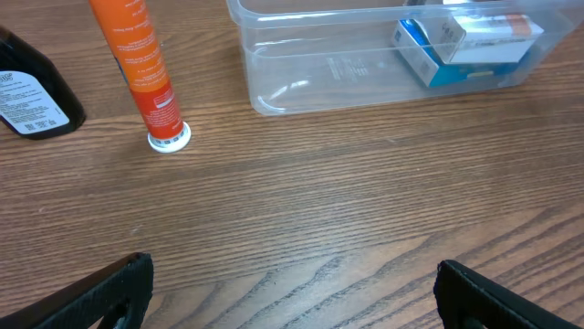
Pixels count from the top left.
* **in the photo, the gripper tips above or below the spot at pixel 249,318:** above
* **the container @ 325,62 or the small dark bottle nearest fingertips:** container
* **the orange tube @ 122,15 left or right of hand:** left
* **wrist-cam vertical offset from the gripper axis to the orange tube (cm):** up 7.5
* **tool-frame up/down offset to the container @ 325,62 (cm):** up 4.3
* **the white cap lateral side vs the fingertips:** left
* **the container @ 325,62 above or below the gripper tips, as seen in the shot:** above
